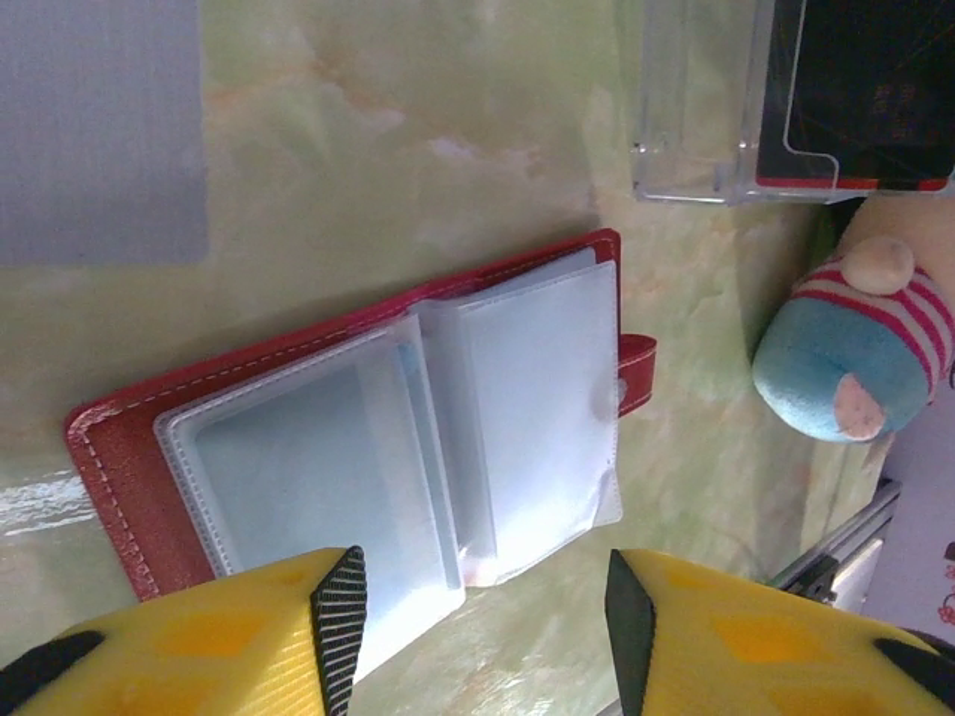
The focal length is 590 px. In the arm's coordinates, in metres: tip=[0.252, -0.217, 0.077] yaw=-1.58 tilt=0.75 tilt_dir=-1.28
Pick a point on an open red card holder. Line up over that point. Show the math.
Open red card holder: at (373, 448)
Where the gripper would land: (333, 436)
Gap right in the picture ≈ 0.010 m
Gap up in the picture ≈ -0.005 m
Picture right, in the arm's axes = (cos(yaw), sin(yaw)) = (cos(-1.58), sin(-1.58)) = (-0.009, -1.000)
Picture up, in the arm's axes = (-sin(yaw), cos(yaw)) = (1.000, -0.009)
Move = gap right · picture right + gap up · picture up = 0.010 · (-0.009, -1.000) + (-0.005) · (1.000, -0.009) = (-0.005, -0.010) m
New position = tip + move = (0.252, -0.217) + (-0.005, -0.010) = (0.247, -0.227) m
Distance to move = √((-0.005)² + (-0.010)²) = 0.011 m
Lined up before moving (within 0.02 m)? 0.011 < 0.02, so yes
